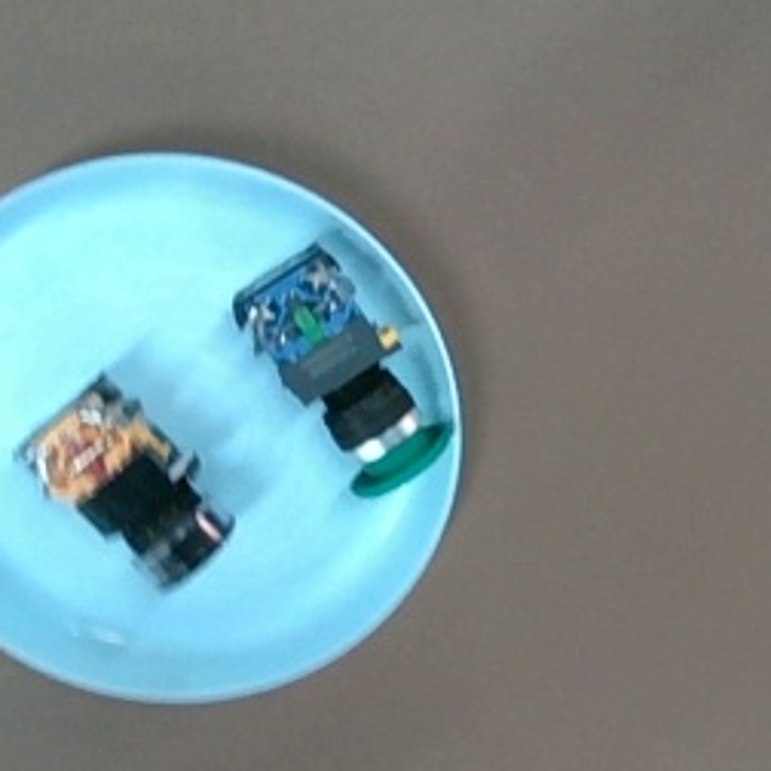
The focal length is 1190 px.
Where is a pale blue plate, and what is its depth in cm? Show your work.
Location: (105, 264)
Edges: (169, 154), (169, 702)
Apparent size = 702 − 154 = 548 px
Physical size ≈ 18.6 cm
Depth = focal length × physical size / apparent size = 1190 × 18.6 / 548 = 40.4 cm
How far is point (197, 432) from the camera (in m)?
0.399
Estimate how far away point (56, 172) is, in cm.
36.7
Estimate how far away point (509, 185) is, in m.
0.389
